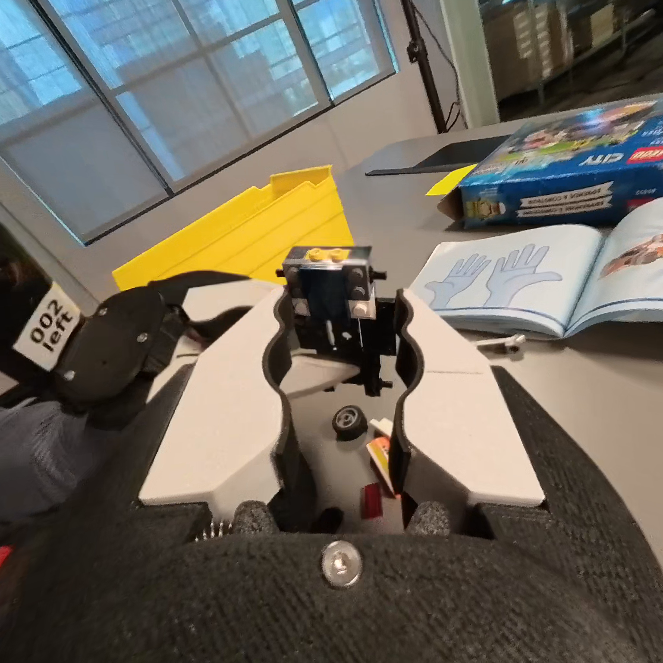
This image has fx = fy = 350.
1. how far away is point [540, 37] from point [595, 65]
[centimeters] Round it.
Looks like 69 centimeters.
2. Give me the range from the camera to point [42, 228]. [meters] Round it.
Looks like 2.37 meters.
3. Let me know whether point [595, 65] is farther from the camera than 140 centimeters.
yes
